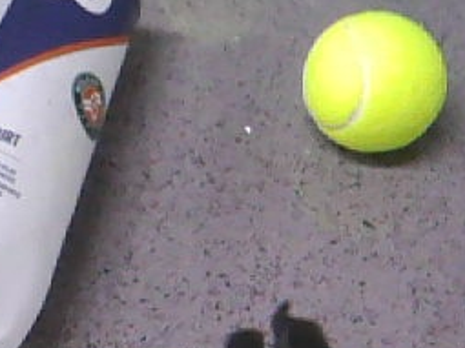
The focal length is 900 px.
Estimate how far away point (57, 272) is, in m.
0.38
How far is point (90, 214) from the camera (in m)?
0.40
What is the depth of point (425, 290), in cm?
38.1
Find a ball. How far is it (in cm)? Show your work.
Location: (376, 66)
Edges: (303, 81), (445, 81)
Apparent size = 445 − 303 = 142 px
Physical size ≈ 6.5 cm
Depth = focal length × physical size ÷ apparent size = 900 × 6.5 ÷ 142 = 41.2 cm
